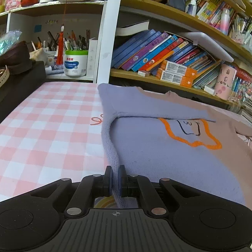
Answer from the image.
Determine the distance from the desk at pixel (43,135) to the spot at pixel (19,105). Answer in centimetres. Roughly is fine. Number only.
14
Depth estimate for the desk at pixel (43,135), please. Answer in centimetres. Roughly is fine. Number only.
20
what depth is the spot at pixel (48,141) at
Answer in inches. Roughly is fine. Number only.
8
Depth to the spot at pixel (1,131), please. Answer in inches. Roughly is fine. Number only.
7
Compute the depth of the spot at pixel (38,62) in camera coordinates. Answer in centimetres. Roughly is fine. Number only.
39
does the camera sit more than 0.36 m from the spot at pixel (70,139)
No.
